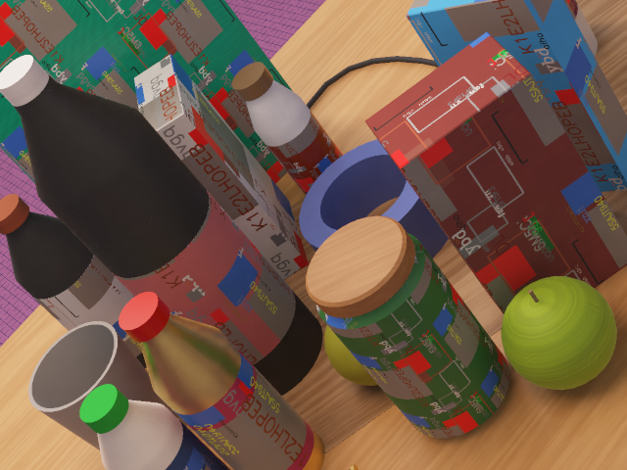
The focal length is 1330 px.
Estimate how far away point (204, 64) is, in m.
1.098
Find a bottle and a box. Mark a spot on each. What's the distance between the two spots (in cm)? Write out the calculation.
Bottle: pixel (219, 391), depth ≈ 84.7 cm
Box: pixel (501, 173), depth ≈ 81.9 cm
Offset in the image plane ≈ 22.2 cm
Depth offset = 84.7 - 81.9 = 2.8 cm
Distance = √(offset in the image plane² + depth offset²) = √(22.2² + 2.8²) = 22.4 cm
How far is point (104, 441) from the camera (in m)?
0.869
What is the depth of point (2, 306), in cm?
282.2
